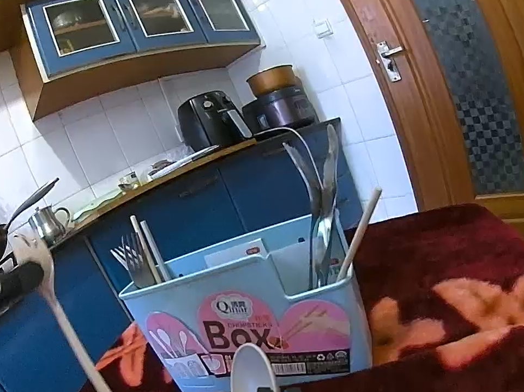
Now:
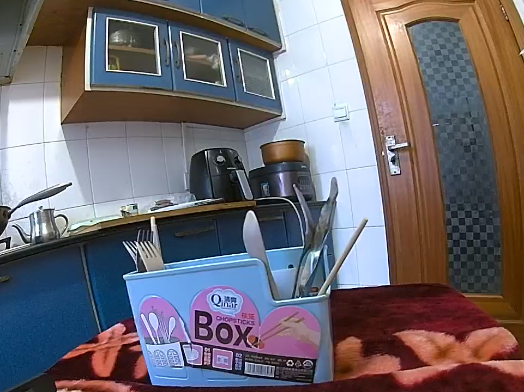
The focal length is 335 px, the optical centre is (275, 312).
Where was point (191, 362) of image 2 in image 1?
[214, 371]
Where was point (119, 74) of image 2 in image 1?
[75, 55]
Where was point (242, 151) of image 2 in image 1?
[229, 89]
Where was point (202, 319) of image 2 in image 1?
[213, 329]
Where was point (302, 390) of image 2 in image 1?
[339, 385]
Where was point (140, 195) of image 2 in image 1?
[136, 162]
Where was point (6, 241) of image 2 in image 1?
[11, 256]
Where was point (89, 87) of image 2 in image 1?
[48, 79]
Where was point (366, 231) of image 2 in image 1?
[378, 142]
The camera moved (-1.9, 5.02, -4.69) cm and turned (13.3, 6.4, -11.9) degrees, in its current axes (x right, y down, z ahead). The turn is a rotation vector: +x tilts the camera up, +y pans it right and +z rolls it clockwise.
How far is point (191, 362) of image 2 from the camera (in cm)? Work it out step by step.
Same point in image 1: (214, 371)
Lens distortion: small
Corrected for the turn = (214, 371) rotated by (-13.3, -6.4, 11.9) degrees = (148, 439)
Shift in y = 439 - 362 = 77 px
Pixels from centre = 439 - 312 = 127 px
Depth = (focal length × move down - pixels from centre × move ahead) / shift = (335 × 5.02 - 127 × (-4.69)) / 77 = (1681.7 - (-595.63)) / 77 = 2277.33 / 77 = 29.6 cm
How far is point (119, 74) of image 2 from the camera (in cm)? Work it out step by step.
Same point in image 1: (75, 55)
Lens distortion: too large to triangulate
Depth by eye ≈ 88.5 cm
